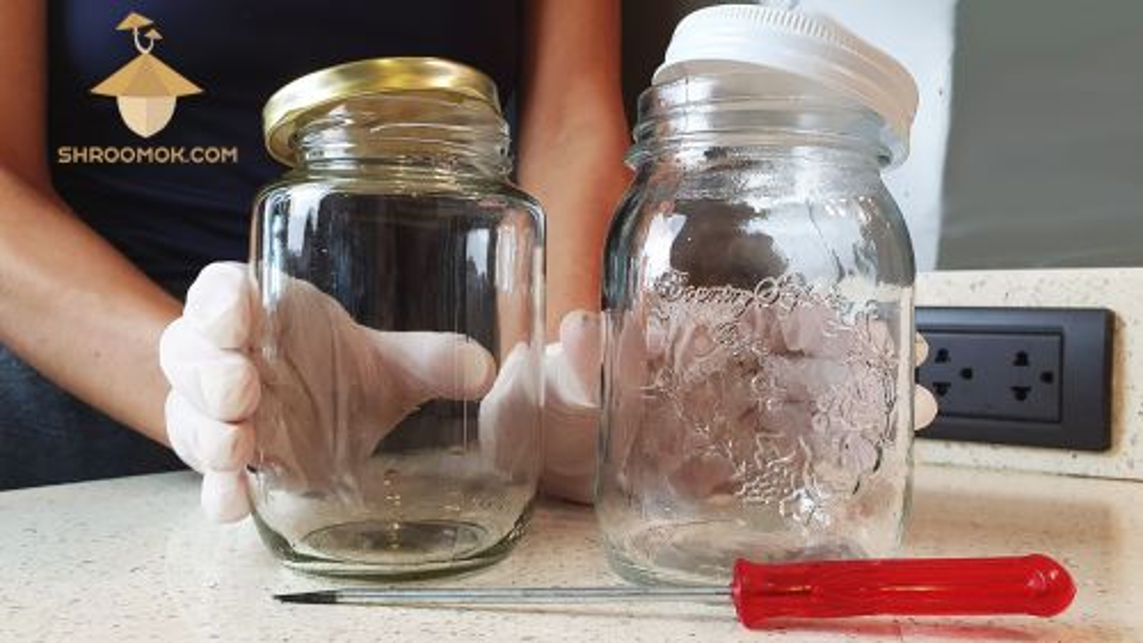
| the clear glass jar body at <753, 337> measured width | 3 inches |
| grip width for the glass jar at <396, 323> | 3 inches |
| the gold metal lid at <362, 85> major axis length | 2 inches |
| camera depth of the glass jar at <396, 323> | 18 inches |
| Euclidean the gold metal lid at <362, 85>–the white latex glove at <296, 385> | 4 inches |
